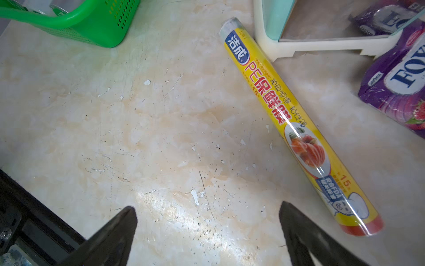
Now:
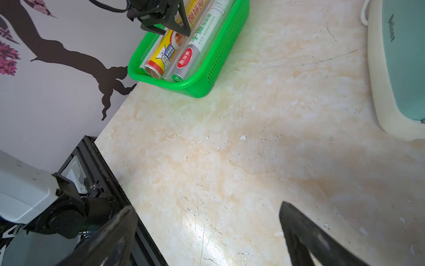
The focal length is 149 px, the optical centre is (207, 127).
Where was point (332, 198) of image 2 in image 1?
[223, 123]
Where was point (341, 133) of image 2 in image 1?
[231, 64]
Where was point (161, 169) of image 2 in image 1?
[55, 134]
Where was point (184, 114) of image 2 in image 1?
[78, 65]
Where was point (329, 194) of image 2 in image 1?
[221, 119]
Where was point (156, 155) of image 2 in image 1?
[46, 119]
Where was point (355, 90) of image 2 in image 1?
[243, 24]
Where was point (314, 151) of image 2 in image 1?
[211, 84]
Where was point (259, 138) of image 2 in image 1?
[163, 80]
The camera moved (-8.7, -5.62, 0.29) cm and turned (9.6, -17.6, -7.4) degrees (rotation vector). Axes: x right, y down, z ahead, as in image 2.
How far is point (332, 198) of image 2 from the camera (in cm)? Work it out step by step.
Same point in image 1: (223, 123)
Lens distortion: small, but non-square pixels can throw off triangulation
Depth: about 21.6 cm
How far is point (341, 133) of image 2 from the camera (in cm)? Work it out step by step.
Same point in image 1: (231, 64)
Lens distortion: small
Corrected for the turn = (231, 64) rotated by (-9.6, 17.6, 7.4) degrees = (286, 93)
Parallax in x = 286 - 341 = -55 px
Pixels from centre = 286 - 207 = 79 px
Depth = (focal length * move right - pixels from centre * move ahead) / parallax = (149 * (-8.7) - 79 * 0.29) / (-55) = (-1296.3 - 22.91) / (-55) = -1319.21 / (-55) = 24.0 cm
